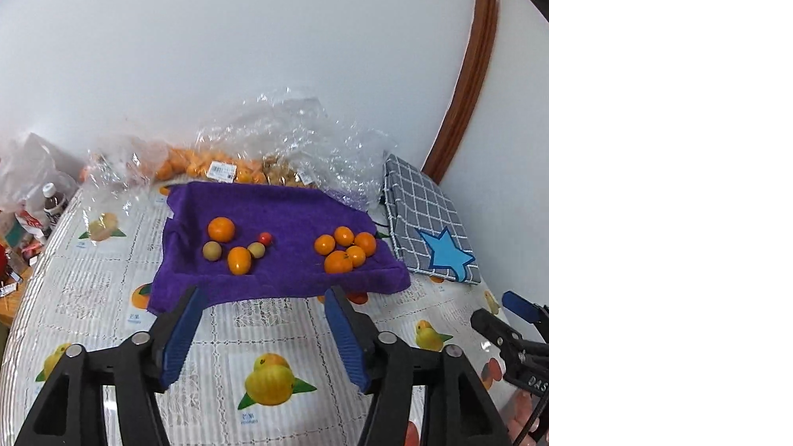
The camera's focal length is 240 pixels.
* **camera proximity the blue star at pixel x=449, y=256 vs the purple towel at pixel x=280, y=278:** The purple towel.
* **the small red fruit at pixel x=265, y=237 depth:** 14.2 in.
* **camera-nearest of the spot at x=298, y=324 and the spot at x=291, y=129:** The spot at x=298, y=324.
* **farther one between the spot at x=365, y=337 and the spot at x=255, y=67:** The spot at x=255, y=67.
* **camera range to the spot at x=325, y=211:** 18.5 in.
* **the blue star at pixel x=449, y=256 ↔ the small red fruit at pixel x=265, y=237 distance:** 15.3 in.
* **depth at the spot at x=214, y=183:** 16.7 in.
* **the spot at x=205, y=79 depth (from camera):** 17.3 in.
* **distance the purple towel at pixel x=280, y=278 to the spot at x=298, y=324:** 2.5 in.
